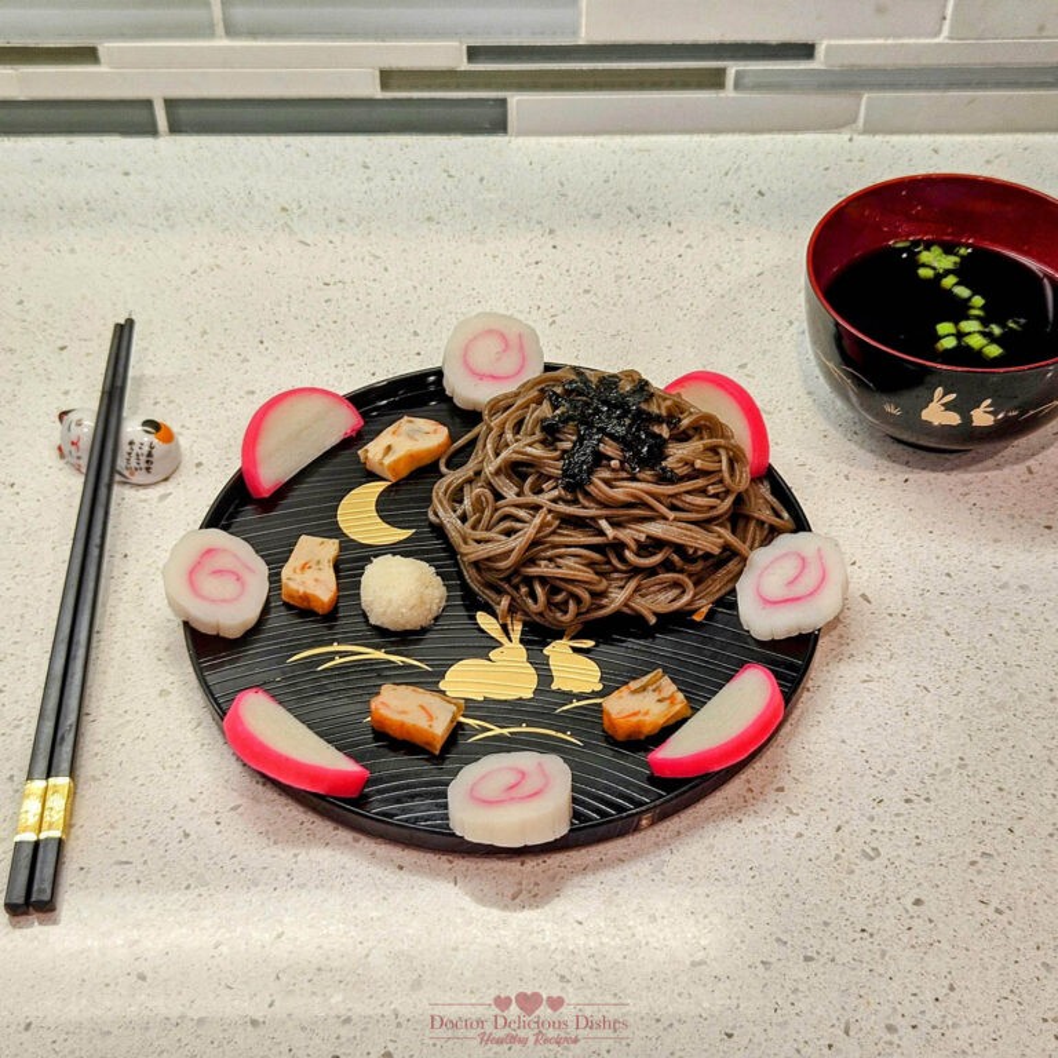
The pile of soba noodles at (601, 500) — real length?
Approximately 139 mm.
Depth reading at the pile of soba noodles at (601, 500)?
The camera is 713 mm from the pile of soba noodles at (601, 500).
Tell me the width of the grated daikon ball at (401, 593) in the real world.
It measures about 33 mm.
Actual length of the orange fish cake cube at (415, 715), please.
It's about 31 mm long.
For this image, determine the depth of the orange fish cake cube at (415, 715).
The depth is 647 mm.
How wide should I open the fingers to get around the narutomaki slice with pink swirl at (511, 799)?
Probably around 43 mm.
